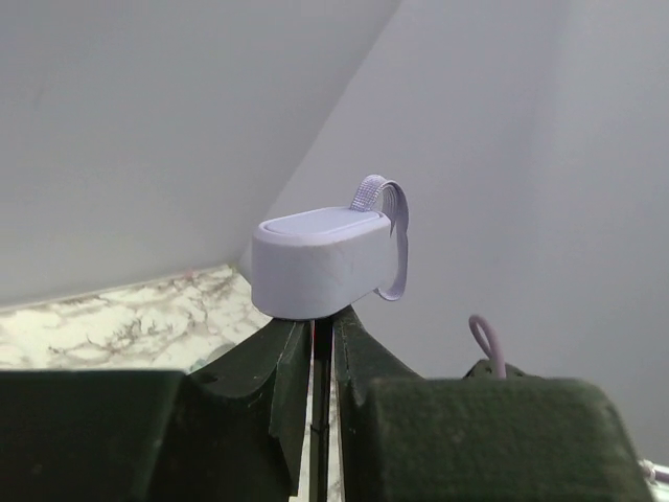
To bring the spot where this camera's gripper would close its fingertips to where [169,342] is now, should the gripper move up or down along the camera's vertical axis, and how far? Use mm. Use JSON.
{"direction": "down", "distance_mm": 131}

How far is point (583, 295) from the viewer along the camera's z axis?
698 mm

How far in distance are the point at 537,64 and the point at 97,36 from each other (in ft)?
2.13

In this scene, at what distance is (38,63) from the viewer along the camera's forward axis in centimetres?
41.1

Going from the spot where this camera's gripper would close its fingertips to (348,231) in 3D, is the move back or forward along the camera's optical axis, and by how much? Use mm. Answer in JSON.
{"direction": "back", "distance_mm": 33}

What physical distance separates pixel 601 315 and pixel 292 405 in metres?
0.76

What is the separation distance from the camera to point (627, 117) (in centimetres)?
63.8

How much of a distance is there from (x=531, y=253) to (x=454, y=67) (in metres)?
0.37

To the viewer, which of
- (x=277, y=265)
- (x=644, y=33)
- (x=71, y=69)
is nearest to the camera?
(x=277, y=265)

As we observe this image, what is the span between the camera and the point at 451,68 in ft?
2.45

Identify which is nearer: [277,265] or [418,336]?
[277,265]

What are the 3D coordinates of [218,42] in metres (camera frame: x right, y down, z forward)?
(-0.160, -0.289, 0.549)

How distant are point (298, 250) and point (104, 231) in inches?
24.76

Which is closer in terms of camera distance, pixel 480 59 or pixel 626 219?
pixel 626 219

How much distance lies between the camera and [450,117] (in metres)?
0.76

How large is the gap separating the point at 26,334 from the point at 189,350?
0.779 feet

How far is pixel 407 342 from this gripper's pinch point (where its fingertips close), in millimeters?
741

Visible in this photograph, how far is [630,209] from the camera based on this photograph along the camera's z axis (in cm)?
65.1

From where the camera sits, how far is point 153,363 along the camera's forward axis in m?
0.65

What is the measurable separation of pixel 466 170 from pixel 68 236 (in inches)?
26.20

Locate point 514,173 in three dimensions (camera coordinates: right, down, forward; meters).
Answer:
(0.314, -0.147, 0.721)

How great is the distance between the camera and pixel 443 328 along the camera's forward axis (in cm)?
81.9

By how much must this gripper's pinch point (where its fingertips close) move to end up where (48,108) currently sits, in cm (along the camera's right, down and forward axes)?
(-31.3, -18.2, 29.8)

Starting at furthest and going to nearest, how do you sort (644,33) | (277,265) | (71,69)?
(644,33), (71,69), (277,265)

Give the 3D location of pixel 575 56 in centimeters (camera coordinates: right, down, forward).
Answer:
(38.7, -32.4, 65.8)

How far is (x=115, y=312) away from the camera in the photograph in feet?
2.25

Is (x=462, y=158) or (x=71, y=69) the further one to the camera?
(x=462, y=158)
